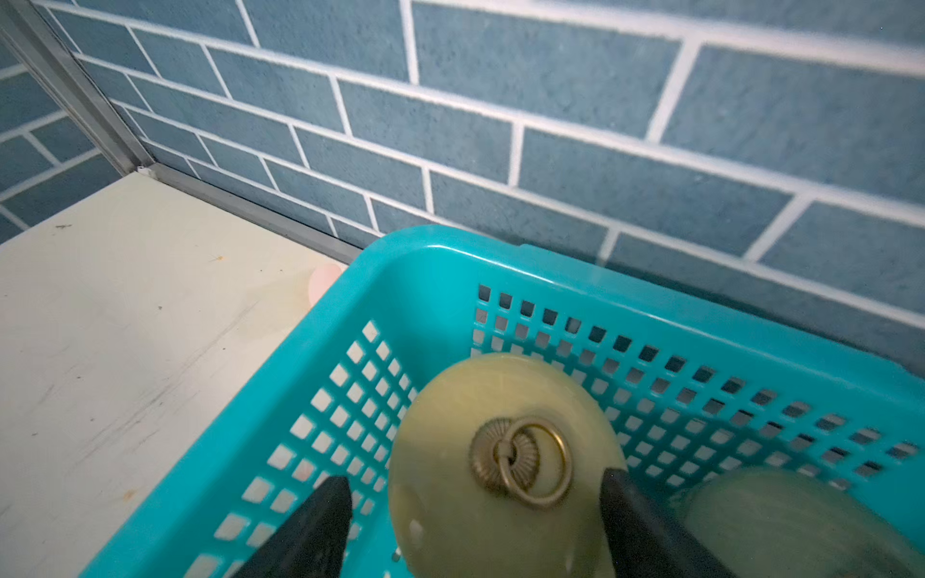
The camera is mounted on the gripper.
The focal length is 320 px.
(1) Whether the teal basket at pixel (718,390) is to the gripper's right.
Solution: Yes.
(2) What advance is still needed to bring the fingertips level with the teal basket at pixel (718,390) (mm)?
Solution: 42
